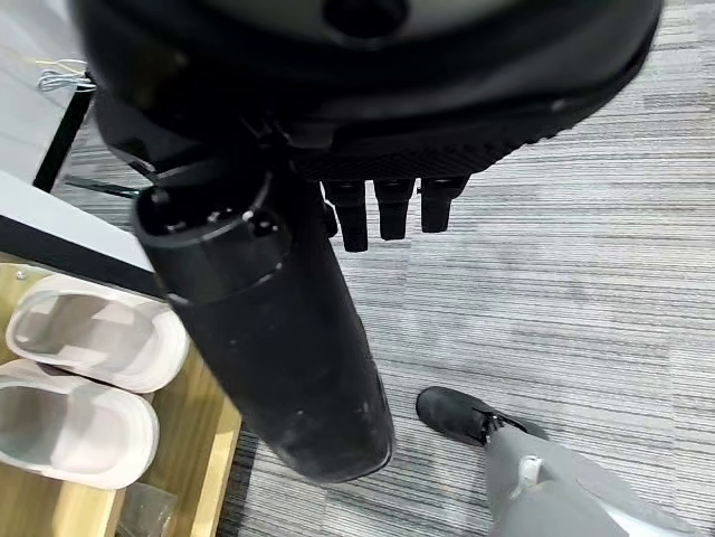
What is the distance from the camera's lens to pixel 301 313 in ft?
0.214

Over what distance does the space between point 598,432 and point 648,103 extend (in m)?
0.592

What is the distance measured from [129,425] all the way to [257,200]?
347 millimetres

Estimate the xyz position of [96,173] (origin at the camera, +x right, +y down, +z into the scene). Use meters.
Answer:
(-0.793, -0.320, 1.029)

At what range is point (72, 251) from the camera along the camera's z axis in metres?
0.300

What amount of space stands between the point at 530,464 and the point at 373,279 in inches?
16.34

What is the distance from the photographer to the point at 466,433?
525 millimetres

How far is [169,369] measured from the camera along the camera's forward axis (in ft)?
1.102

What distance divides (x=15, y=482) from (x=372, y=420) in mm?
511

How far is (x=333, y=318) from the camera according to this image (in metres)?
0.071

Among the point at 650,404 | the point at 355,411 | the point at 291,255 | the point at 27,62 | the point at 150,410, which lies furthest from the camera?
the point at 27,62

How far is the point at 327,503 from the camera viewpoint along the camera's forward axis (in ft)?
1.847

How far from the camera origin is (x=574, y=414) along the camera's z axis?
0.517 meters

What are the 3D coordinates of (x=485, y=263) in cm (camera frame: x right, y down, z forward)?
(23.5, -2.8, 61.5)

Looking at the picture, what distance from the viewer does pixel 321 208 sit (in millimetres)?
72

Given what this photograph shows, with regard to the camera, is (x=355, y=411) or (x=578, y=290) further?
(x=578, y=290)

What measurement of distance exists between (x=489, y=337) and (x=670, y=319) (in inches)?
10.53

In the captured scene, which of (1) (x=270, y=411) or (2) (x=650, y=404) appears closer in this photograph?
(1) (x=270, y=411)

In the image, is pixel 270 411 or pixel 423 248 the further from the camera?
pixel 423 248

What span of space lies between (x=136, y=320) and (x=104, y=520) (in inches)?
7.47

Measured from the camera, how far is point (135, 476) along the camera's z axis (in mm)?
301

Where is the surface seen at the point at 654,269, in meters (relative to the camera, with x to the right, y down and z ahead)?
(0.482, -0.016, 0.544)

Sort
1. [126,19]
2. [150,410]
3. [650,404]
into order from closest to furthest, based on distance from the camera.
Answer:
[126,19], [150,410], [650,404]
